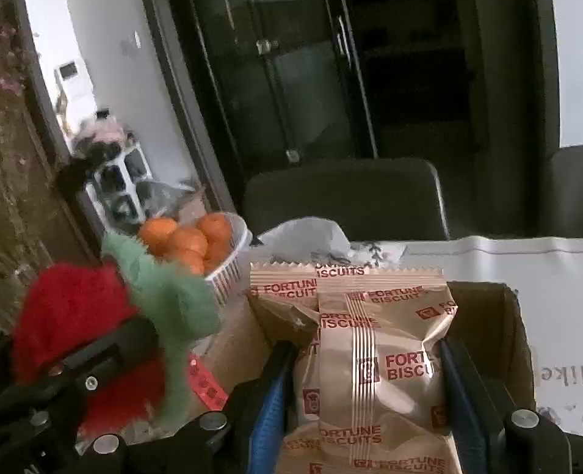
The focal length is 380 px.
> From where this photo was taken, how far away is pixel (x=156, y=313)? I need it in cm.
14.3 centimeters.
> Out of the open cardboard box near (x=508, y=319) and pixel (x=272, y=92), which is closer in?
The open cardboard box near (x=508, y=319).
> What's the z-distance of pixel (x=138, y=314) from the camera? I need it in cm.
14.0 centimeters.
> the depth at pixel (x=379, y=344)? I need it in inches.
3.7 inches.
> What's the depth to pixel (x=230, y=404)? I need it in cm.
8.9 centimeters.
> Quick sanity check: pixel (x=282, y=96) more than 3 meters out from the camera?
No.
